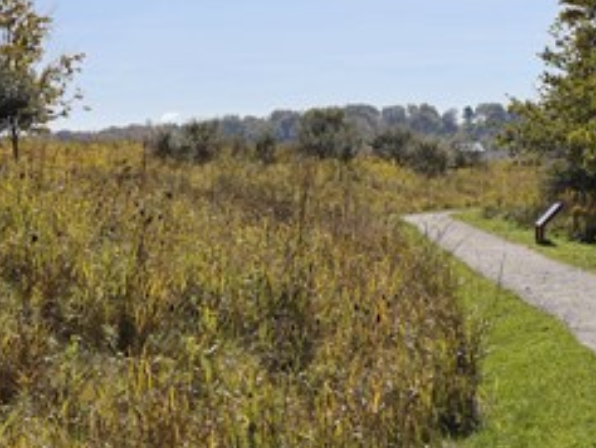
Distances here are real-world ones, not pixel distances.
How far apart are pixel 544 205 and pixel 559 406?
788 inches

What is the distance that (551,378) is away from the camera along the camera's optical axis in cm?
1074

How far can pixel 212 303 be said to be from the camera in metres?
11.3

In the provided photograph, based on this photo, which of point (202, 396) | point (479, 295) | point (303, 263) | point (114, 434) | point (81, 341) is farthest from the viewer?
point (479, 295)

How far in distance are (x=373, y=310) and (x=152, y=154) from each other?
18729 millimetres

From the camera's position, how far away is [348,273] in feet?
40.8

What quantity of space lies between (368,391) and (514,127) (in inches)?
1085

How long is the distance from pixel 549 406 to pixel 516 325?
4.23 meters

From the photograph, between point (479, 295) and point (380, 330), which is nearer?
point (380, 330)

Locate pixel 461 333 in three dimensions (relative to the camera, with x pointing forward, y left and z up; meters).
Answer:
(10.93, -1.72, -1.15)

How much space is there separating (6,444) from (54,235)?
5463 millimetres

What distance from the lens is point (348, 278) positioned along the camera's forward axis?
1220 cm

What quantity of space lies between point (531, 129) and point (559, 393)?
879 inches

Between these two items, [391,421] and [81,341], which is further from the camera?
[81,341]

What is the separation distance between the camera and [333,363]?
939 cm

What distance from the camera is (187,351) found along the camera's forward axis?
32.3 ft

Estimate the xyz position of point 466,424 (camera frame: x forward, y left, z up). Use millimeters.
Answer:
(9524, -1543, -1831)

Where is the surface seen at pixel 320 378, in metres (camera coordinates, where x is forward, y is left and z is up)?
(9.15, -0.21, -1.34)

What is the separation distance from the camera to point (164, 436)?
7002 mm

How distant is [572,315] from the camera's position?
46.8 feet

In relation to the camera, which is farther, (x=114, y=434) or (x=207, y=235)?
(x=207, y=235)

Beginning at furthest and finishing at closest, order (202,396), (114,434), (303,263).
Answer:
(303,263)
(202,396)
(114,434)

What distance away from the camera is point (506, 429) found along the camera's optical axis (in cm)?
933
